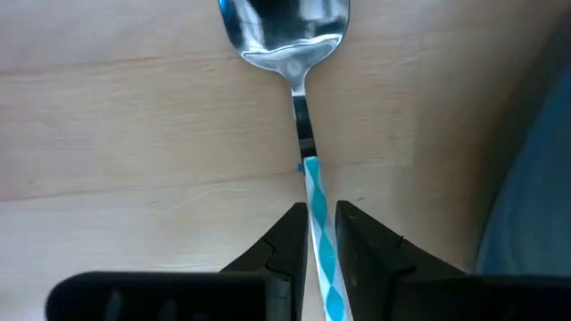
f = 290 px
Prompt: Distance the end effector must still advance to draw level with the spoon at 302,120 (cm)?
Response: About 0.7 cm along the axis.

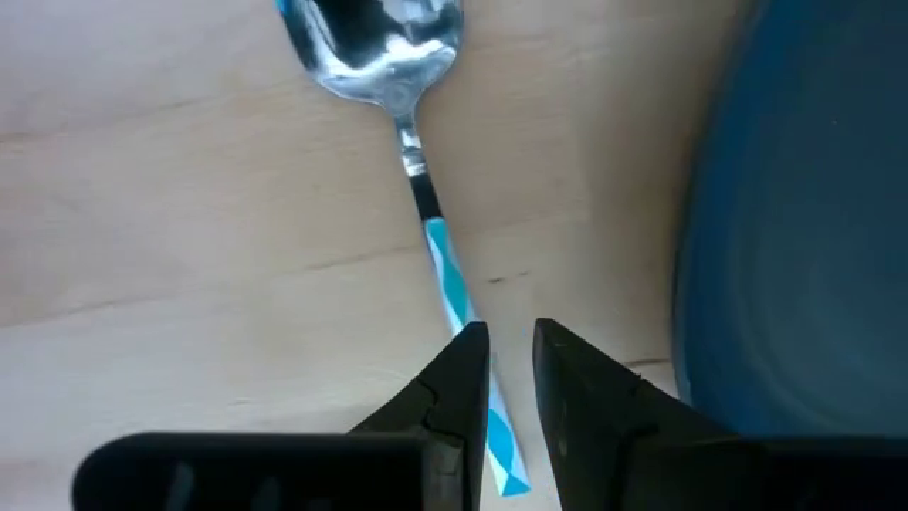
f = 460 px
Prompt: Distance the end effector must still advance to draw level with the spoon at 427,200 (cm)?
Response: About 2.1 cm along the axis.

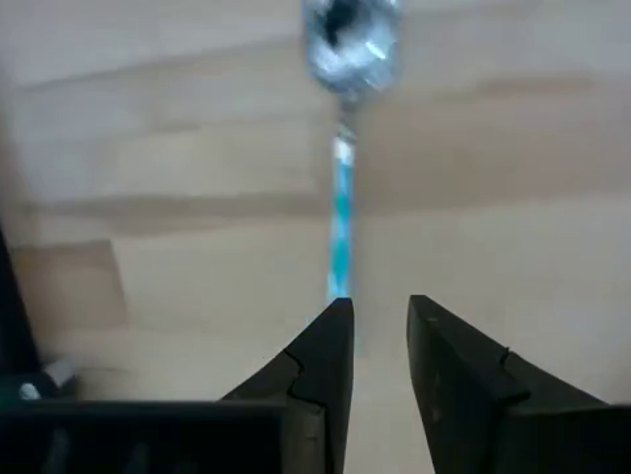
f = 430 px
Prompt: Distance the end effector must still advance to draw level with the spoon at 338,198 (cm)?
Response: About 9.7 cm along the axis.

